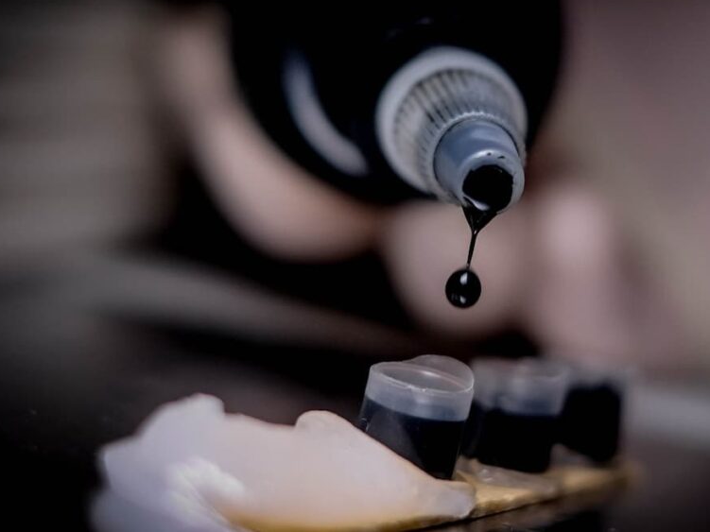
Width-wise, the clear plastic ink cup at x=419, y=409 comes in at 11 mm.
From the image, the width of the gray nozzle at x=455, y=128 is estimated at 14 mm.
